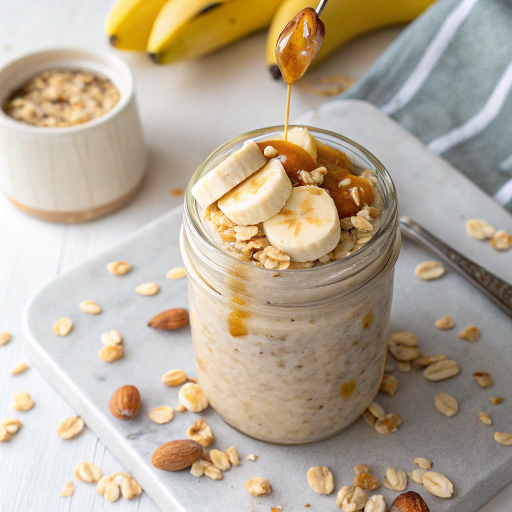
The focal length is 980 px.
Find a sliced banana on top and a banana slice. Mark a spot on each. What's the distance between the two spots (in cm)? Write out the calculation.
Sliced banana on top: pixel (257, 195), depth ~ 36.0 cm
Banana slice: pixel (304, 225), depth ~ 35.9 cm
Difference across the image ~ 2.0 cm
Depth difference = 36.0 - 35.9 = 0.1 cm
Straight-line distance = sqrt(difference across the image**2 + depth difference**2) = sqrt(2.0**2 + 0.1**2) = 2.0 cm
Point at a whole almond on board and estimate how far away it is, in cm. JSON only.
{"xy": [176, 455], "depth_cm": 42.2}
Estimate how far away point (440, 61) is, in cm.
61.4
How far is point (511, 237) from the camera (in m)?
0.511
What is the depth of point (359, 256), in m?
0.361
